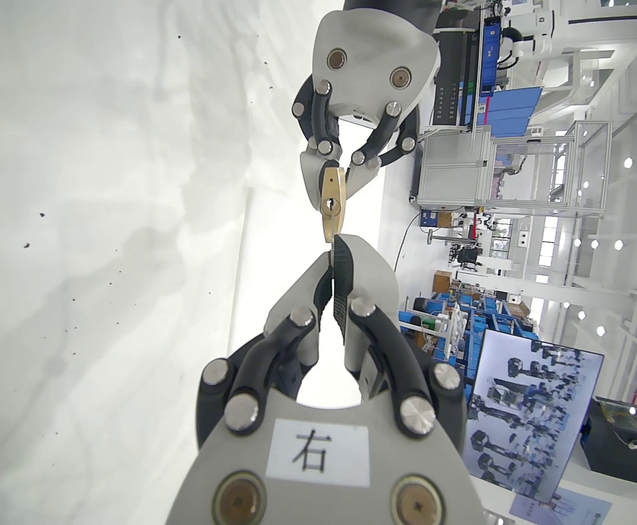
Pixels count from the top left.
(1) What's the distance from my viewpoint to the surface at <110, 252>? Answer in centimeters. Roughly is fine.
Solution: 17 cm
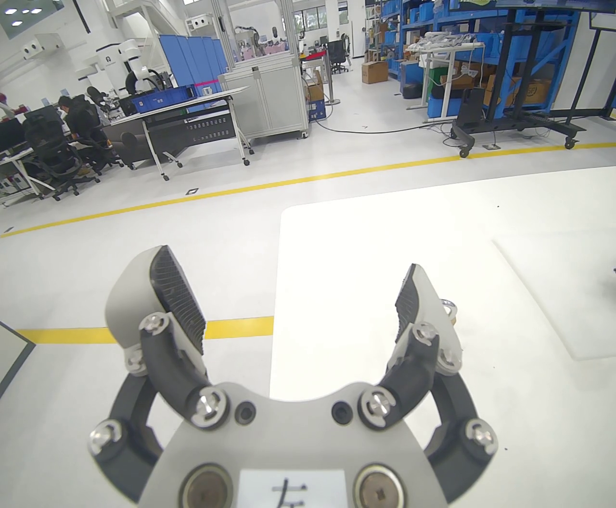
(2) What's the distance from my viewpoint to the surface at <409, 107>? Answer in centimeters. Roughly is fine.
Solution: 286 cm
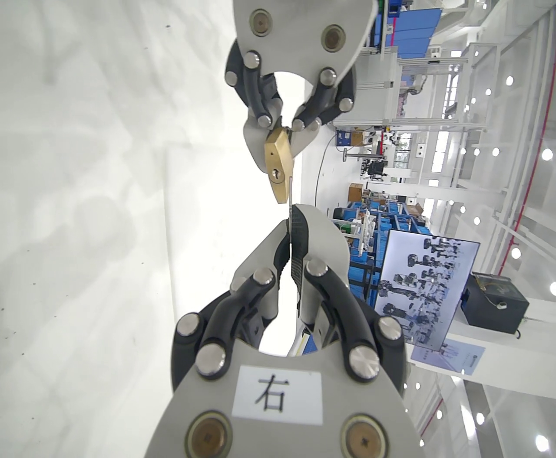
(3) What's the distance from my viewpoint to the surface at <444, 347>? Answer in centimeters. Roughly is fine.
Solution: 198 cm
